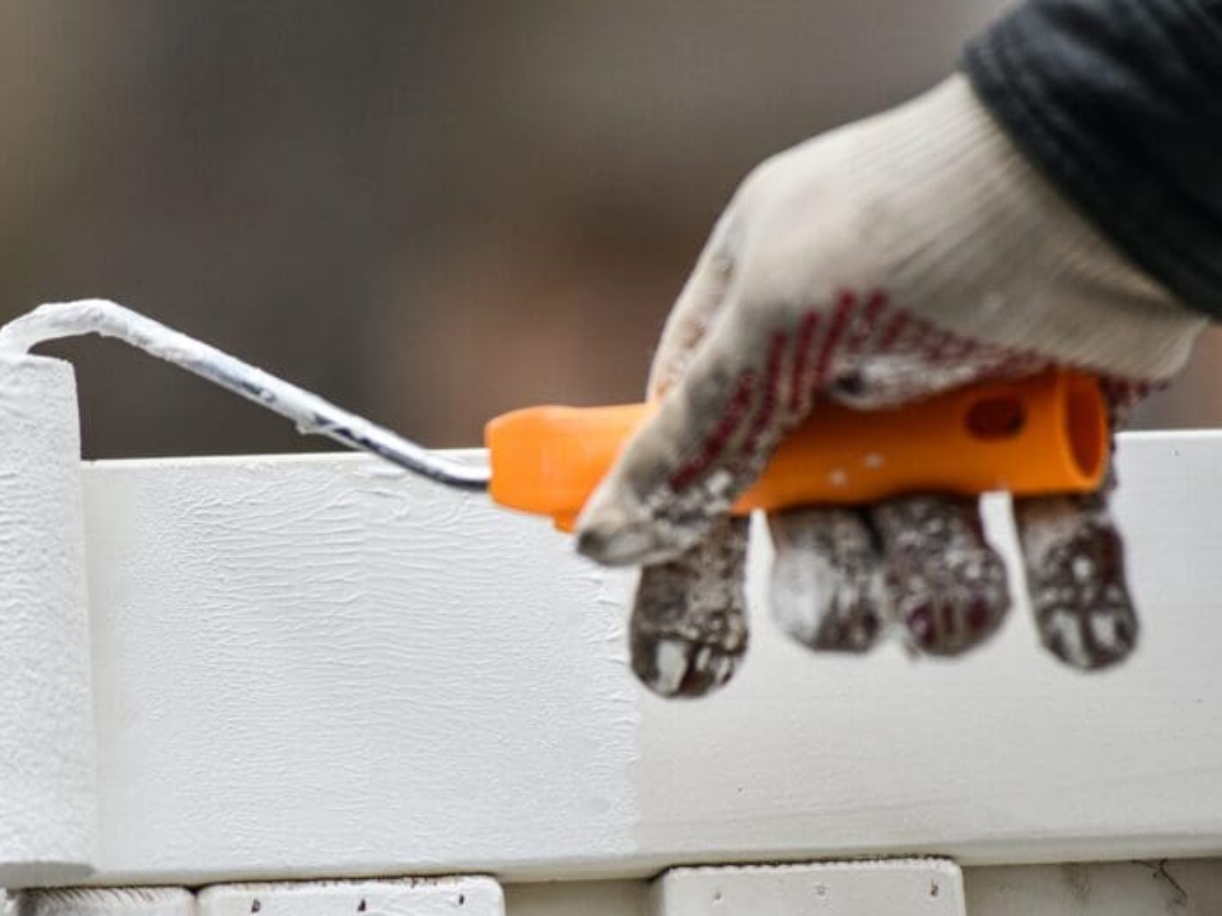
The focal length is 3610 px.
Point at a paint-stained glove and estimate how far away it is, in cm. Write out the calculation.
Position in the image: (874, 329)
Endpoints: (670, 694), (1030, 168)
Span in the image = sqrt((1030 - 670)^2 + (694 - 168)^2) = 637 px
Actual span: about 12.6 cm
Depth = focal length * actual span / span in the image = 3610 * 12.6 / 637 = 71.4 cm
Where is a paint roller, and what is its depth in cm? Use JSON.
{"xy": [590, 443], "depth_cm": 77.3}
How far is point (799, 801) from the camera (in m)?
0.85
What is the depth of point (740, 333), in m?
0.71
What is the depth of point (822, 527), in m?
0.75
